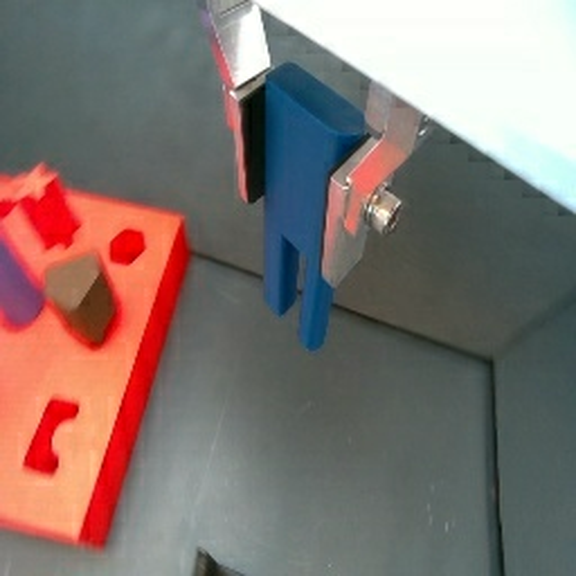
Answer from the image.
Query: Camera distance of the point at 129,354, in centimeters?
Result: 29.5cm
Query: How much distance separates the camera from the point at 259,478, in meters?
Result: 0.305m
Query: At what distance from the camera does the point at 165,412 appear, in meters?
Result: 0.326m
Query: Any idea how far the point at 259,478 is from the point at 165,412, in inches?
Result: 3.9in
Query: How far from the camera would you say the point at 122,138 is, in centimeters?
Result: 39.2cm
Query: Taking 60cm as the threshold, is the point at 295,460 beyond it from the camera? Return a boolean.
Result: False
